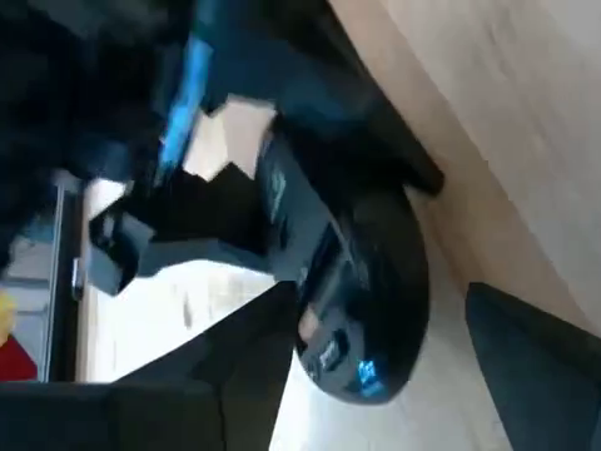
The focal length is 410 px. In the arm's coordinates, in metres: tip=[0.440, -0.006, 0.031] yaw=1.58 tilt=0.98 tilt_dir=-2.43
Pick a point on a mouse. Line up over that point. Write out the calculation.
Mouse: pixel (354, 301)
Where the gripper would land: (388, 300)
Error right in the picture ≈ 0.004 m
Error up in the picture ≈ -0.003 m
Picture right, in the arm's axes = (cos(yaw), sin(yaw)) = (cos(1.58), sin(1.58)) = (-0.009, 1.000)
Picture up, in the arm's axes = (-sin(yaw), cos(yaw)) = (-1.000, -0.009)
Move = error right · picture right + error up · picture up = 0.004 · (-0.009, 1.000) + (-0.003) · (-1.000, -0.009) = (0.003, 0.004) m
New position = tip + move = (0.440, -0.006) + (0.003, 0.004) = (0.443, -0.002) m
Distance to move = √(0.003² + 0.004²) = 0.005 m
Lined up before the move (within 0.02 m)? 0.005 < 0.02, so yes
